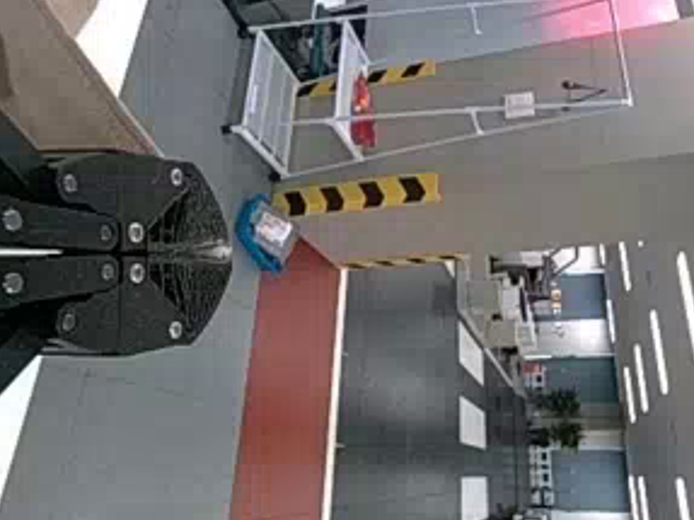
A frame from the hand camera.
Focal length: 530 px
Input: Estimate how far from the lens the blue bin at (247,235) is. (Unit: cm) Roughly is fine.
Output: About 223 centimetres.
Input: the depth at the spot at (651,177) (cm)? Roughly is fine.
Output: Depth: 199 centimetres.
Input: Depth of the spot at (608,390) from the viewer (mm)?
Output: It's 13271 millimetres away.
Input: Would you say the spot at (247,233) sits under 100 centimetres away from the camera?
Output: nope
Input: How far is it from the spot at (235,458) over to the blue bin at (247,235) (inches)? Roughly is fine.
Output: Looks like 35 inches.
